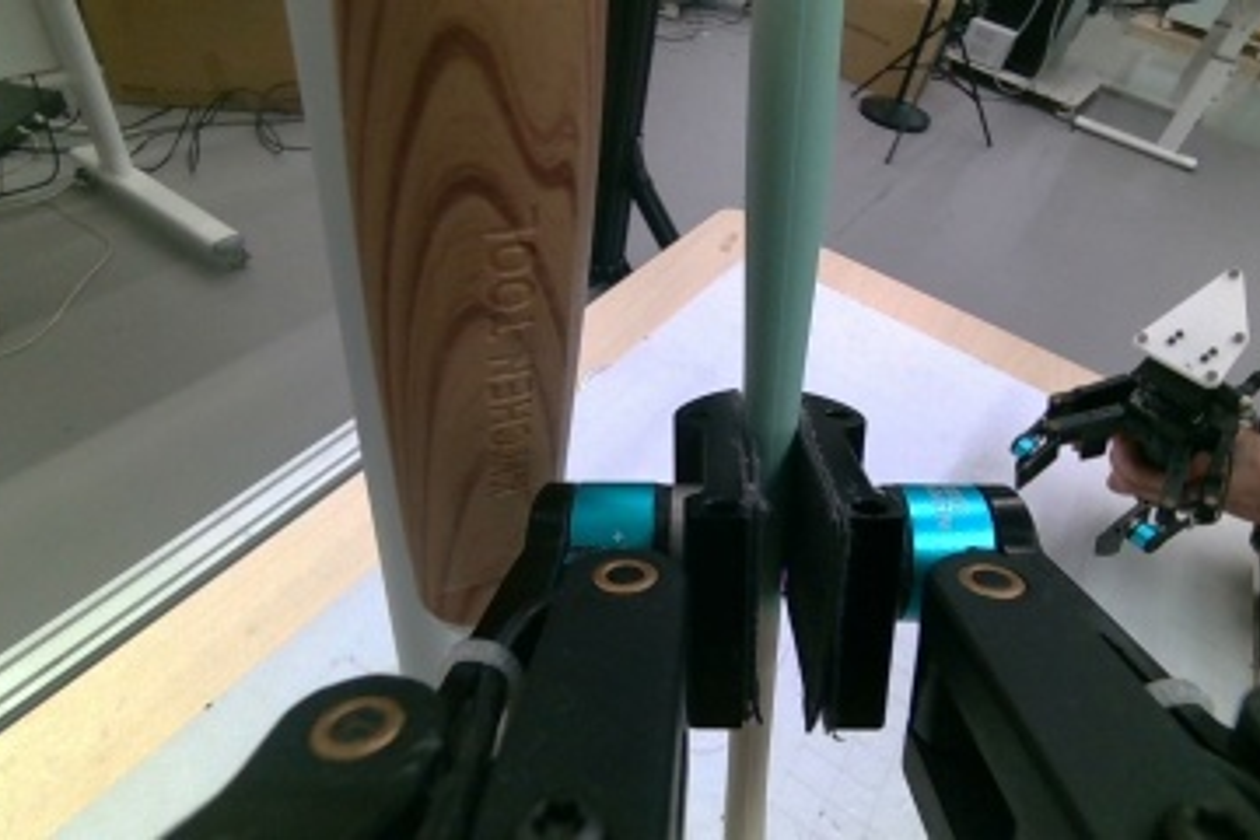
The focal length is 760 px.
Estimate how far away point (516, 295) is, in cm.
7.5
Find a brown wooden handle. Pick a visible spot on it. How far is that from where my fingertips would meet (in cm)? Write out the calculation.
Where the fingertips would meet: pixel (754, 469), depth ≈ 11.4 cm
Brown wooden handle: pixel (470, 75), depth ≈ 5.9 cm
Ahead = object depth - fingertip depth = 5.9 - 11.4 = -5.5 cm
Right of the fingertips ≈ -2.7 cm
Down from the fingertips ≈ -3.4 cm
Total distance = √(ahead² + right² + down²) = √((-5.5)² + (-2.7)² + (-3.4)²) = 7.0 cm
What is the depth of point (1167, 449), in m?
0.493
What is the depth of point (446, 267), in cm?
7.0
